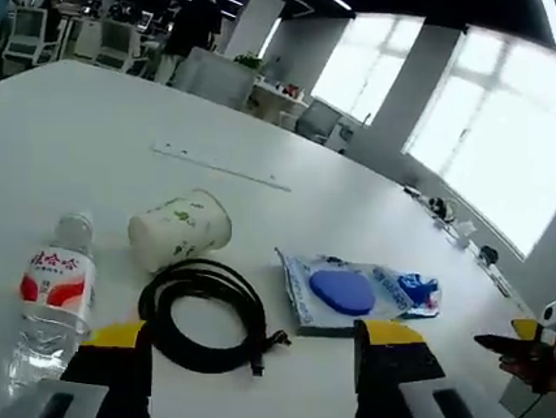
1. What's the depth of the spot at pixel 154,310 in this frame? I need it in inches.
Seen from the camera, the spot at pixel 154,310 lies at a depth of 7.7 inches.
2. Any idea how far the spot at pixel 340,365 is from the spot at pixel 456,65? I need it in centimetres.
The segment joining the spot at pixel 340,365 and the spot at pixel 456,65 has a length of 326.1 centimetres.
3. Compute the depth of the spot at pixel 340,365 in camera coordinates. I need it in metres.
The estimated depth of the spot at pixel 340,365 from the camera is 0.248 metres.
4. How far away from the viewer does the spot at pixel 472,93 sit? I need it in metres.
In this image, the depth of the spot at pixel 472,93 is roughly 2.087 metres.
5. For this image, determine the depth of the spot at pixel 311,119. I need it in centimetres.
From the viewpoint of this photo, the spot at pixel 311,119 is 317.3 centimetres away.
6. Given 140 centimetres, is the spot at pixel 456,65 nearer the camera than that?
No
